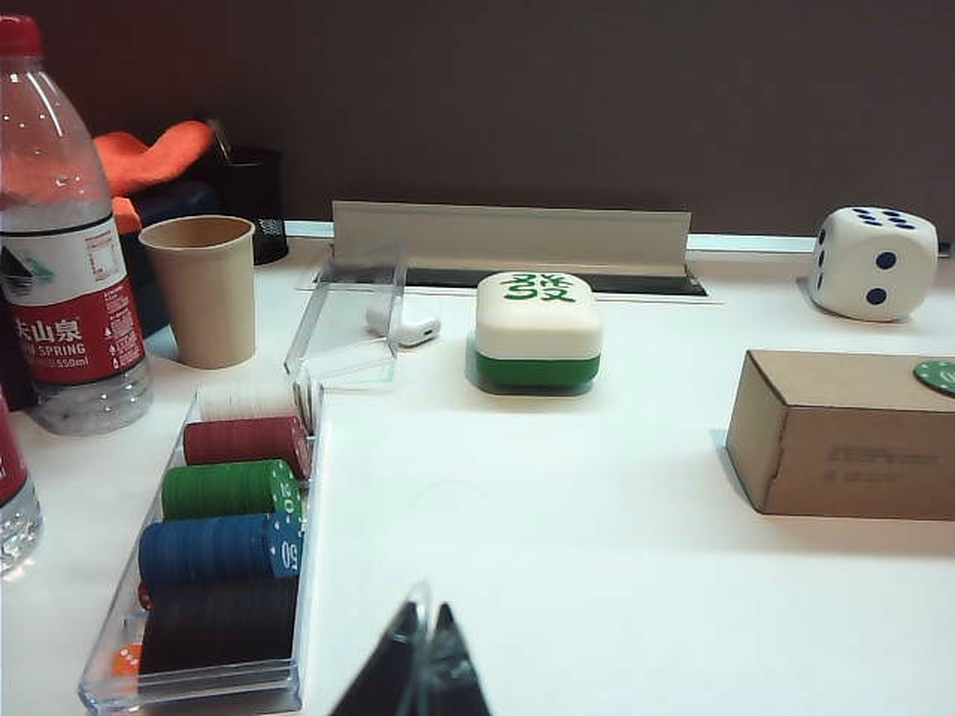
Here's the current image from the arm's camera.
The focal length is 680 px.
(1) Compared with the jaws, is the box at (837, 433) on the left or the right?
Solution: right
(2) From the fingertips, how far forward (along the gripper axis) is the box at (837, 433)? (in centimeters)
Solution: 21.8
